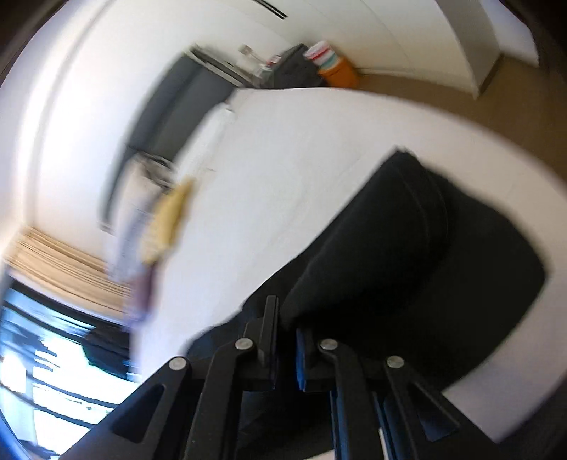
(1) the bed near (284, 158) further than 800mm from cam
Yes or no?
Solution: No.
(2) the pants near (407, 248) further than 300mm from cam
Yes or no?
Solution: No.
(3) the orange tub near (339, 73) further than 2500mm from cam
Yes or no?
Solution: No.
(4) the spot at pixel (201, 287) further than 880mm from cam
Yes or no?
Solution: No.
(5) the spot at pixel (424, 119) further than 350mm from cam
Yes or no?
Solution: No.
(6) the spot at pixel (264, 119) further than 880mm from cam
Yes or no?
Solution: No.
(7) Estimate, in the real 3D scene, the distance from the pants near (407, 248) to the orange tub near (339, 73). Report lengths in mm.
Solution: Approximately 1451mm.
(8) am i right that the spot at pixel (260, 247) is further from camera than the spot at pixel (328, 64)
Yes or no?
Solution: No.
